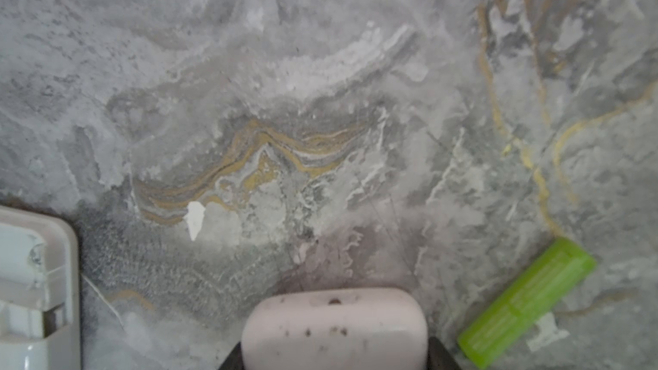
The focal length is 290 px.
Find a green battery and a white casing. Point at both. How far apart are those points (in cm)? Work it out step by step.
Green battery: pixel (565, 264), depth ≈ 7.9 cm
White casing: pixel (4, 253), depth ≈ 9.8 cm
Offset in the image plane ≈ 17.5 cm
Depth offset = 9.8 − 7.9 = 1.9 cm
Total distance = √(offset in the image plane² + depth offset²) = √(17.5² + 1.9²) = 17.6 cm
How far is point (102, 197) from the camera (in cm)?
10.2
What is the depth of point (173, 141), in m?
0.10
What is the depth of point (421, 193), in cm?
8.9
